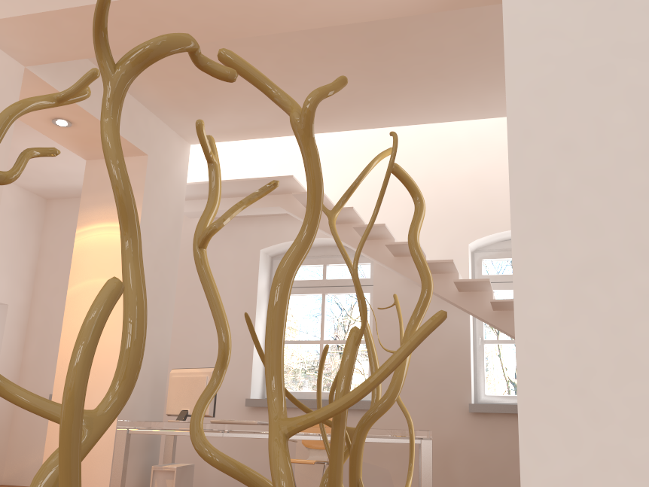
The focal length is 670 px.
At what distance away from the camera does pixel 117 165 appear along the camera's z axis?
0.48 metres

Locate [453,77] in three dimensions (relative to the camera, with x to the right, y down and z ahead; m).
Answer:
(1.00, -1.29, 5.14)

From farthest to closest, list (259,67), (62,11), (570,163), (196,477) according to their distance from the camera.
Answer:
(196,477)
(259,67)
(62,11)
(570,163)

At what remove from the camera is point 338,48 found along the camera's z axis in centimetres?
482

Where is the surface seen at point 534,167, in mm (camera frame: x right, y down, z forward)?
(93, -34, 293)

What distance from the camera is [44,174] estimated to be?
762 centimetres

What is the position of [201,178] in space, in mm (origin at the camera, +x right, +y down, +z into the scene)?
(-1456, -776, 7948)

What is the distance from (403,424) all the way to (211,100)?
11.6ft

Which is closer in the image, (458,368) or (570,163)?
(570,163)

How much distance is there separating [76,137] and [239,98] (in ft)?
4.54

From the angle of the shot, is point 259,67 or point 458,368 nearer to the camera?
point 259,67

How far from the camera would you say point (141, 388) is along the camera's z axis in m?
5.64

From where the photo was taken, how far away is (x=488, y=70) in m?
5.02

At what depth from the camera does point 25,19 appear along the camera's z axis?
13.0 ft

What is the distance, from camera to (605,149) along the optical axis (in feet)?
0.94

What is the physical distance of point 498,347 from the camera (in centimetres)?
847

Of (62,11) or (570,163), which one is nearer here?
(570,163)

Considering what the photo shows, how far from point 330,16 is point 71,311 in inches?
135

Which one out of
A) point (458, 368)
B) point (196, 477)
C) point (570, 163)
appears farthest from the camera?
point (196, 477)

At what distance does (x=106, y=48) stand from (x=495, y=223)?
21.5 feet

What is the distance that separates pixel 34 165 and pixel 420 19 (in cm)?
484

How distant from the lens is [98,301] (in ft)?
1.27

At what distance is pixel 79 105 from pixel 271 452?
499cm
